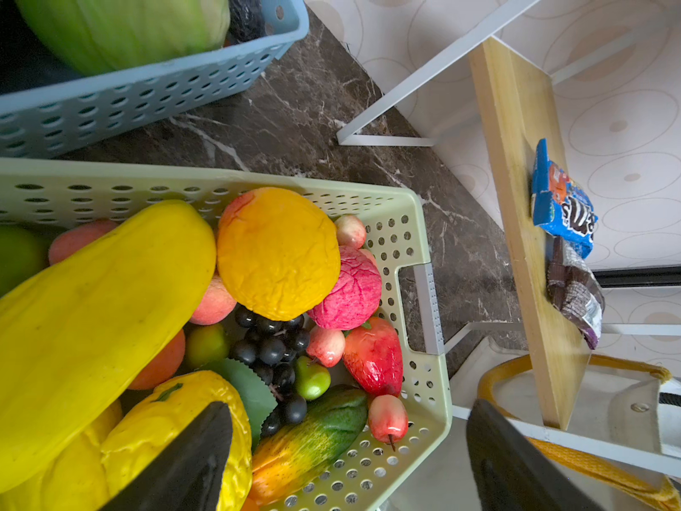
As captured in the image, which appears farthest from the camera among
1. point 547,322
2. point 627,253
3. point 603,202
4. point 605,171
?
point 627,253

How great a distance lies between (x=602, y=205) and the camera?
0.495 m

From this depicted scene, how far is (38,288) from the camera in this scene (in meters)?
0.109

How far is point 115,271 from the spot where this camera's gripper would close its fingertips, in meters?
0.106

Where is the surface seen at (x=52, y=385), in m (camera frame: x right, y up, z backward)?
(-0.101, -0.043, -0.102)

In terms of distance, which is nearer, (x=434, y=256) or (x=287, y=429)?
(x=287, y=429)

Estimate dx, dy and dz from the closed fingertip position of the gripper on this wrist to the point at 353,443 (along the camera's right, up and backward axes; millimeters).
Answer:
(10, -100, -151)

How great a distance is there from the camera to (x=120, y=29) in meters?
0.131

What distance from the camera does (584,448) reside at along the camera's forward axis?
0.198m

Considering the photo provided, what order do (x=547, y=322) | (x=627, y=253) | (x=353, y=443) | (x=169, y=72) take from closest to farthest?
(x=169, y=72) → (x=547, y=322) → (x=353, y=443) → (x=627, y=253)

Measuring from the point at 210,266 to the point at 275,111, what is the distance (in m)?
0.185

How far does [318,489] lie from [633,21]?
0.488 m

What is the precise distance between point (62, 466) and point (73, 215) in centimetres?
11.0

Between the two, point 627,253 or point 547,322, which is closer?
point 547,322

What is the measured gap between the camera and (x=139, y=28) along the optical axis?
0.435 ft

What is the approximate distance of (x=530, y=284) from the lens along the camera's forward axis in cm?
20.6

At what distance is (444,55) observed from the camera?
0.692 ft

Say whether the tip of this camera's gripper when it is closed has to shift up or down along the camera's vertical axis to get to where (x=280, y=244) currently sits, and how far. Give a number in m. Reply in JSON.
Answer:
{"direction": "up", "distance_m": 0.056}

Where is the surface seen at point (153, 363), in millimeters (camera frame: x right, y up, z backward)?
(-104, -56, -161)

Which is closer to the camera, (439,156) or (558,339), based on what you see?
(558,339)

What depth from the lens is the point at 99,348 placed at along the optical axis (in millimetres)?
110

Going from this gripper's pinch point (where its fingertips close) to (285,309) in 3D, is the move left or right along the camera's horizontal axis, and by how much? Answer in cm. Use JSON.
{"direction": "left", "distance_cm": 3.1}

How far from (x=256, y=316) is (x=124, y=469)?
0.099 metres

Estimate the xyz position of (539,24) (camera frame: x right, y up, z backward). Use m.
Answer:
(0.212, 0.229, -0.299)

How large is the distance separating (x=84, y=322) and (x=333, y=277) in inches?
4.32

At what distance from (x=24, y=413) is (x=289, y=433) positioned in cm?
14.5

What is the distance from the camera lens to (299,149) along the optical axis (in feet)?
0.942
